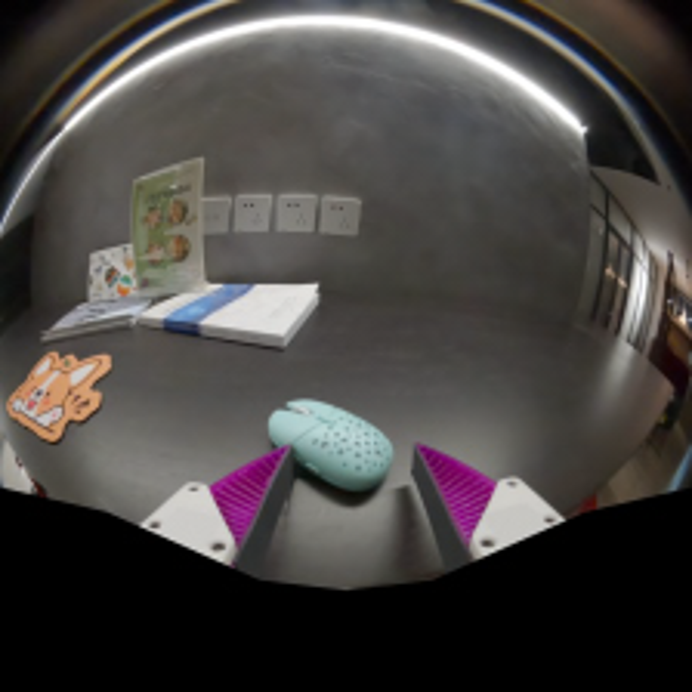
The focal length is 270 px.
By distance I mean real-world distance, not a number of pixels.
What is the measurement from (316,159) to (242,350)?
510 mm

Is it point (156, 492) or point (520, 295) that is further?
point (520, 295)

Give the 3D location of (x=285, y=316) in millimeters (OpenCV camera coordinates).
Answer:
(-100, -47, 435)

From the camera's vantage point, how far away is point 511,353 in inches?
17.46

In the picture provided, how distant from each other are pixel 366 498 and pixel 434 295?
0.660 meters

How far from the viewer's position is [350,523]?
6.13 inches

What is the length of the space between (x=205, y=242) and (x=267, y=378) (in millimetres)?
513

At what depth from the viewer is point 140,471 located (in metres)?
0.156

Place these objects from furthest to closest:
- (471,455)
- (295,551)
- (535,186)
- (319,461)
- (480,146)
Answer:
1. (535,186)
2. (480,146)
3. (471,455)
4. (319,461)
5. (295,551)

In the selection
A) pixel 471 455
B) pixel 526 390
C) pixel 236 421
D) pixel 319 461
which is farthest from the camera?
pixel 526 390

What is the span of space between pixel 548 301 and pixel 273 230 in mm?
950

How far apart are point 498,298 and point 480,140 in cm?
51.1

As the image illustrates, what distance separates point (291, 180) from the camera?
573 mm

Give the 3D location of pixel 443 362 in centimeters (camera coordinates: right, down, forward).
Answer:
(14.5, 2.7, 38.8)

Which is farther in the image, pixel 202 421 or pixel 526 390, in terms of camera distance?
pixel 526 390

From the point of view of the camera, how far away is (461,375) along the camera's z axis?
357 millimetres

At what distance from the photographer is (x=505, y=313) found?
0.719m

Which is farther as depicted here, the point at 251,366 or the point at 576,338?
the point at 576,338

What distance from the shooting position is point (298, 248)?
649mm

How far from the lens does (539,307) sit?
0.789 m

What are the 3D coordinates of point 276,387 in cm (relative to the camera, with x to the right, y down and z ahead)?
(-8.0, 4.8, 29.8)

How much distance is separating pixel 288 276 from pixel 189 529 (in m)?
0.669

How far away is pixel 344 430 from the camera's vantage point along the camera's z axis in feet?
0.612
